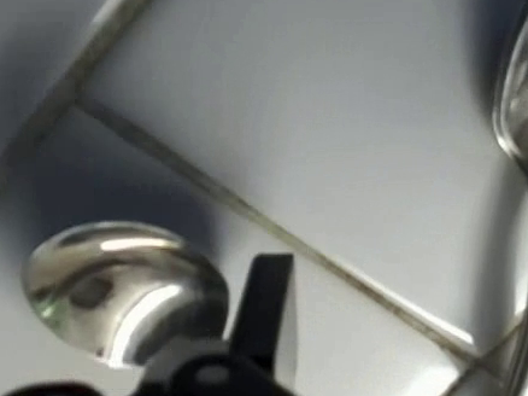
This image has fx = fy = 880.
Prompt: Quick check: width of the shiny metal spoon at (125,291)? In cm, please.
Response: About 2.8 cm

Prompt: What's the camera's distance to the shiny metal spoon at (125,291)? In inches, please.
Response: About 5.8 in

